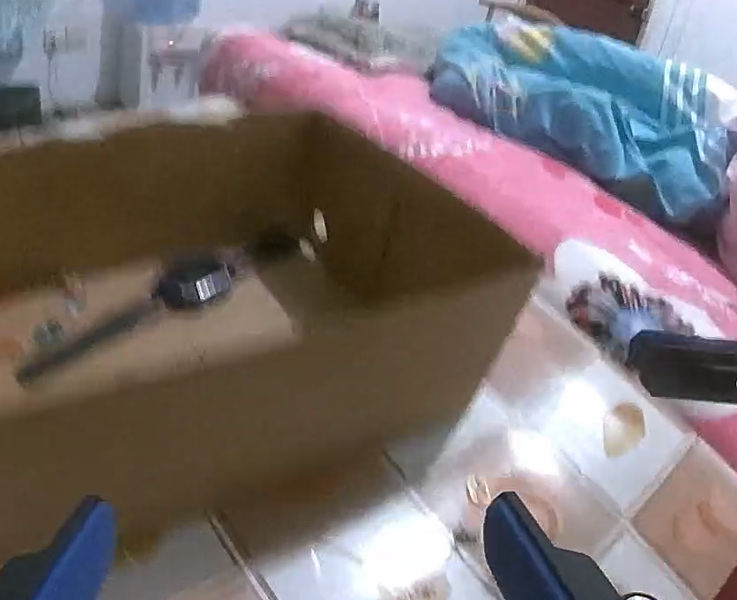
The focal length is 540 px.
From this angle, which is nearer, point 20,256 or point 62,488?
point 62,488

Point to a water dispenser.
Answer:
(170, 3)

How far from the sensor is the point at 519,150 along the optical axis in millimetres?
725

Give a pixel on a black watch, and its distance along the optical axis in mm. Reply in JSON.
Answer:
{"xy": [194, 283], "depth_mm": 342}

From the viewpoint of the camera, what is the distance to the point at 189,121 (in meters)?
0.334

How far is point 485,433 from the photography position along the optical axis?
12.52 inches

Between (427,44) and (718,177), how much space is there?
0.610 meters

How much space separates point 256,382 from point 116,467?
0.059 metres

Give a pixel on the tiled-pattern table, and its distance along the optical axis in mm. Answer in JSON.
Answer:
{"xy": [386, 595], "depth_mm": 222}

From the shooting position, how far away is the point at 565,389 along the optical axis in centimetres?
35.0

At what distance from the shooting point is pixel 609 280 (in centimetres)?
46.2

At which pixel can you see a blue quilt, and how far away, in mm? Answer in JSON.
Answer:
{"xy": [589, 92], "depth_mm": 709}

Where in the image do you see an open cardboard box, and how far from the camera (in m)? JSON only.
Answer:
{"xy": [192, 418], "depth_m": 0.174}

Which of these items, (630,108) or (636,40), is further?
(636,40)

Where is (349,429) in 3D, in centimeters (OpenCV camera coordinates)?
(-0.8, 6.1, 25.0)

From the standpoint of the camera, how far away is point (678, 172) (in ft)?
2.133

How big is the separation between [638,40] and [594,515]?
2.939 metres

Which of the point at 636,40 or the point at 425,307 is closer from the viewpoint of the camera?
the point at 425,307

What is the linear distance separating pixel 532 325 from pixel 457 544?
19.2cm

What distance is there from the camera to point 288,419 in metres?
0.211

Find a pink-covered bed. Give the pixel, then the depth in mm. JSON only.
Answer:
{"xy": [606, 224], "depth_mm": 599}

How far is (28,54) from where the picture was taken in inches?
62.29

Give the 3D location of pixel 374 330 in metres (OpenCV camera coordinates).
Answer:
(0.002, 0.011, 0.204)
